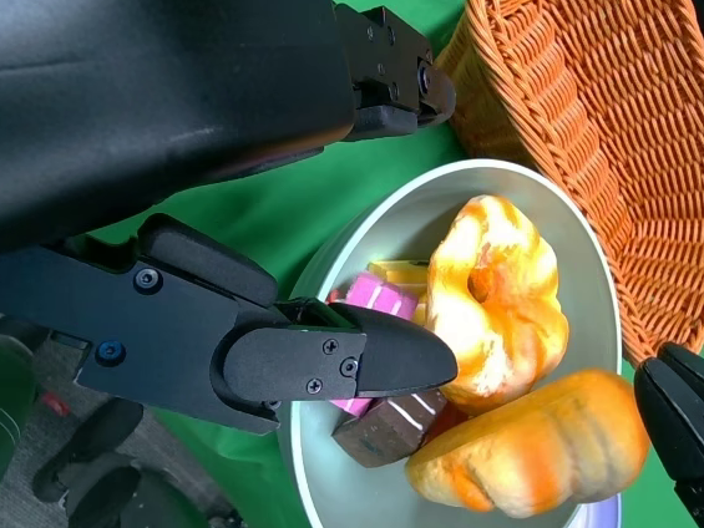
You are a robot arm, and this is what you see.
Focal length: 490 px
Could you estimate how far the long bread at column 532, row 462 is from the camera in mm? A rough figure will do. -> 187 mm.
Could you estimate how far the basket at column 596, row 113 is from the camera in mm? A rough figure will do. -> 377 mm.
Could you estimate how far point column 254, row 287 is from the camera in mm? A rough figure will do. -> 117 mm.
